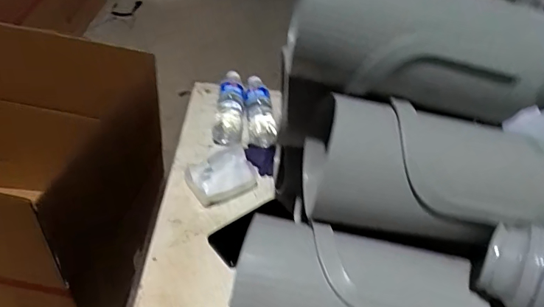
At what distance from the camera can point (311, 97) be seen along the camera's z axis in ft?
1.961

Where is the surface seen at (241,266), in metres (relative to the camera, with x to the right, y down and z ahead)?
(-0.034, 0.126, 0.477)

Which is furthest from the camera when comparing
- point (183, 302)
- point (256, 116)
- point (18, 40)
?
point (18, 40)

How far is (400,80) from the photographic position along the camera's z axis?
513mm

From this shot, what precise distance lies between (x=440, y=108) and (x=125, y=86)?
0.902 meters

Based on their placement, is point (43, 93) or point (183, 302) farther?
point (43, 93)

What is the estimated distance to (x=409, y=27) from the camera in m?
0.473

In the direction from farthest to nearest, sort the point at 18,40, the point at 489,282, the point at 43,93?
1. the point at 43,93
2. the point at 18,40
3. the point at 489,282

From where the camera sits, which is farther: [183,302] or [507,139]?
[183,302]

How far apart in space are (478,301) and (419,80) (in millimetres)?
269

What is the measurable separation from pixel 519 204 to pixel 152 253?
575 mm

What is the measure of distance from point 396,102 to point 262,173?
0.430 metres

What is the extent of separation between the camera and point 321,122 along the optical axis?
0.630 meters

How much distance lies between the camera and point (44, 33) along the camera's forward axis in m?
1.090

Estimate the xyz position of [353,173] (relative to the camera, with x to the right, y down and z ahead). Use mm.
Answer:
(97, 24, 509)

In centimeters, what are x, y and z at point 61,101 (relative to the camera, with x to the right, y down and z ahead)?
(-61.8, -15.3, 125.8)

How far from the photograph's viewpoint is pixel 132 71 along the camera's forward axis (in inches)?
44.74

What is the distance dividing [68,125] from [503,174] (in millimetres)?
1212

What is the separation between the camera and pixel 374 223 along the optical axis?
1.796 feet

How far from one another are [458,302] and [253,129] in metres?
0.594

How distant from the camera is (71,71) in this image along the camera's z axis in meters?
1.157

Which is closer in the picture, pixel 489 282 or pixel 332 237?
pixel 489 282

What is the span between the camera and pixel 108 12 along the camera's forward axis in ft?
8.450
